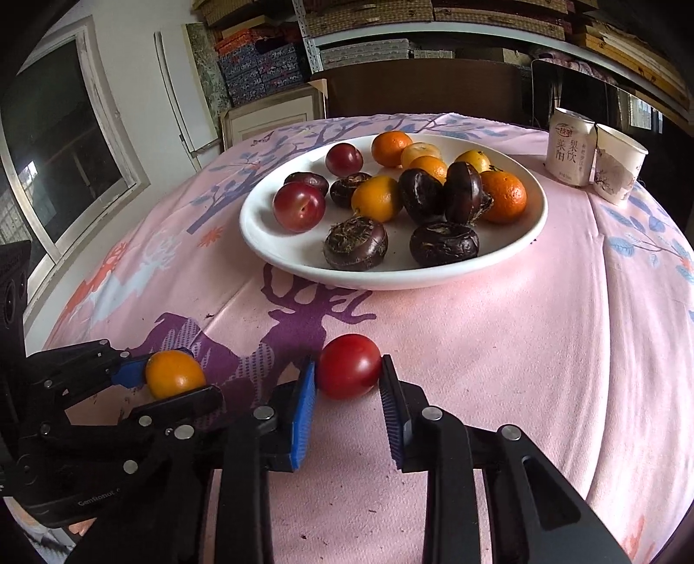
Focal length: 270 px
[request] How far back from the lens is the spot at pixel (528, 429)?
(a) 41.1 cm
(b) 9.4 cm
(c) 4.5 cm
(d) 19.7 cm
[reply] (b)
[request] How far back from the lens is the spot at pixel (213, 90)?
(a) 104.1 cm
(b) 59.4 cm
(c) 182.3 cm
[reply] (a)
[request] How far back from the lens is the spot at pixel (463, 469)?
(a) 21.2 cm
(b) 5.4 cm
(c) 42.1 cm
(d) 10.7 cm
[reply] (b)
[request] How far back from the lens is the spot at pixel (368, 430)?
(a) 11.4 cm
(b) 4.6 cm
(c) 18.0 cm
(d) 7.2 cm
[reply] (a)
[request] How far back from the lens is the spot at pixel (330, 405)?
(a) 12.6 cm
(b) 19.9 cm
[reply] (a)
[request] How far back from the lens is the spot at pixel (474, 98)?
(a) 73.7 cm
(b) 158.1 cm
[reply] (a)
